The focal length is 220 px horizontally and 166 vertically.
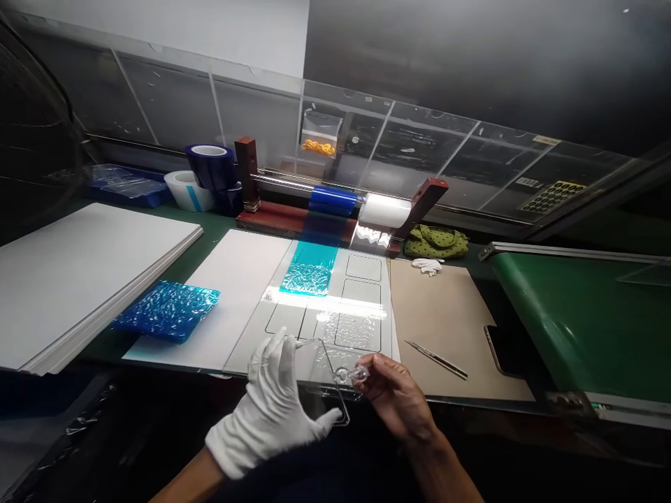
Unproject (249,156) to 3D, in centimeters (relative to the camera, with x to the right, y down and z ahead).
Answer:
(-22.4, -32.9, 56.3)

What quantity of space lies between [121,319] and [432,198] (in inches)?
31.04

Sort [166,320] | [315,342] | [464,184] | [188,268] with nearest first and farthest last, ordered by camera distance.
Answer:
[166,320]
[315,342]
[188,268]
[464,184]

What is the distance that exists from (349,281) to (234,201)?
52.9cm

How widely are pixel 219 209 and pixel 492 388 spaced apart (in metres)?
1.032

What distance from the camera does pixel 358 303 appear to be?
0.605 metres

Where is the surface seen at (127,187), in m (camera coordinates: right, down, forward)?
(-0.673, -0.276, 0.693)

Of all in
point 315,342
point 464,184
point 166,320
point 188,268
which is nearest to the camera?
point 166,320

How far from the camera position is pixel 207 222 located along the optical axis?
0.741 m

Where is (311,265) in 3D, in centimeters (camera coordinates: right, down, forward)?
(-7.4, 5.8, 66.4)

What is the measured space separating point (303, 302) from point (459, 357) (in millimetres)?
435

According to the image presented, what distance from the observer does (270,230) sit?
72.4 centimetres

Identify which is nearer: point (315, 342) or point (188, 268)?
point (315, 342)

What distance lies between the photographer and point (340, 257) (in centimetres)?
71.7

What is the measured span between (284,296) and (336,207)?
0.371 meters

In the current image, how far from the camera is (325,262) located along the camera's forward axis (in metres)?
0.680

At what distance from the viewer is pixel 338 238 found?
2.271ft

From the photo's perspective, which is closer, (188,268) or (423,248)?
(188,268)

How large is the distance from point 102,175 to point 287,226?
0.624m

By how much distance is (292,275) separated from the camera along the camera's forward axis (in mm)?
624

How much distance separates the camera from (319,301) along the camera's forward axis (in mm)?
582

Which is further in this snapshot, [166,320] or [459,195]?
[459,195]

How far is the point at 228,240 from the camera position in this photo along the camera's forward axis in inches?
26.99
